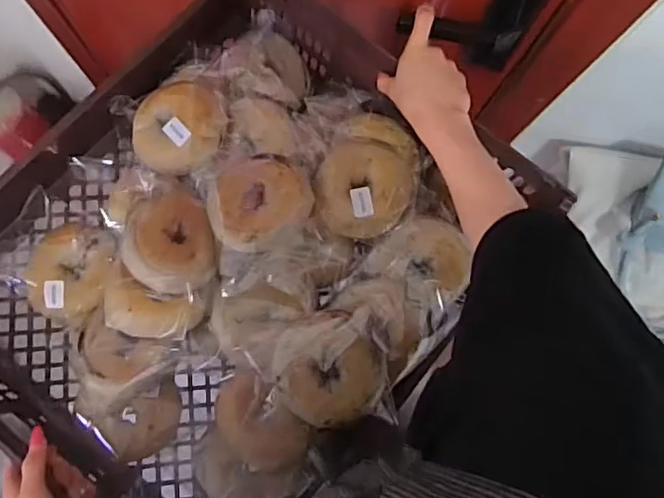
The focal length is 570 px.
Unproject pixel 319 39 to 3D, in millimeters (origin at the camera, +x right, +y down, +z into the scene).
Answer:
(-15, -252, 684)

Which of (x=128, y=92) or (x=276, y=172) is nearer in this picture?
(x=276, y=172)

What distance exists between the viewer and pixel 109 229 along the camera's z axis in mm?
617

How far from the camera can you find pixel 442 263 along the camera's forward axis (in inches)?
24.50

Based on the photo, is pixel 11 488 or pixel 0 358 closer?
pixel 11 488

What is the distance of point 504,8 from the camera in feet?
2.00

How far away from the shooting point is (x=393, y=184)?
601 mm

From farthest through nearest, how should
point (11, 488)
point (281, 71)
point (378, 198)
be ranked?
point (281, 71)
point (378, 198)
point (11, 488)

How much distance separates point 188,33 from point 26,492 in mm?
528

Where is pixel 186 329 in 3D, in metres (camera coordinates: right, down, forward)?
(-0.148, 0.082, 0.573)

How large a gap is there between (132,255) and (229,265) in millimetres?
96

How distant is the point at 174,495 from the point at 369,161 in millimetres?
406

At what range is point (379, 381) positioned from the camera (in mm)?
548

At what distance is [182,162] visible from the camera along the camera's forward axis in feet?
1.99

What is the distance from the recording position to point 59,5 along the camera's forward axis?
3.182ft

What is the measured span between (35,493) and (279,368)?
22.5cm

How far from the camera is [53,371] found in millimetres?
610

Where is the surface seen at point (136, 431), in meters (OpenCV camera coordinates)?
(-0.197, 0.184, 0.564)

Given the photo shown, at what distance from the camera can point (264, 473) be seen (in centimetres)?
55.4

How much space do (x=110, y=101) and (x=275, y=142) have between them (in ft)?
0.66

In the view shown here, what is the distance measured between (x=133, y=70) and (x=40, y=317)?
0.992 ft

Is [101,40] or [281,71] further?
[101,40]

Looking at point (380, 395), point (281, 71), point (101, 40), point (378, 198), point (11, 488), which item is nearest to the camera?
point (11, 488)
